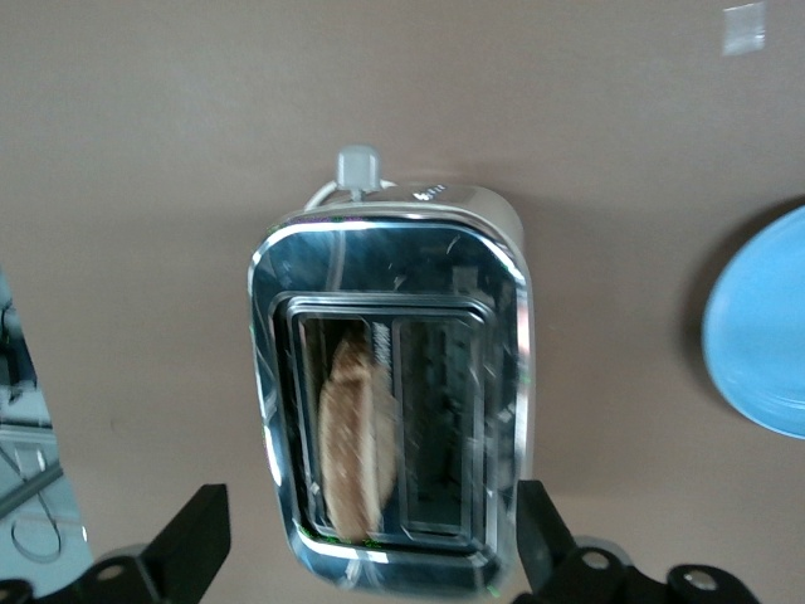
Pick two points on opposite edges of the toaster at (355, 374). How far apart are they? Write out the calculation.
Physical span ~ 15.3 cm
Edges: (257, 381), (533, 364)
Span in pixels = sqrt((533 - 257)**2 + (381 - 364)**2) = 277 px
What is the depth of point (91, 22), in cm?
41.5
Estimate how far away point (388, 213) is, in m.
0.237
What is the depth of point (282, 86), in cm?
40.3
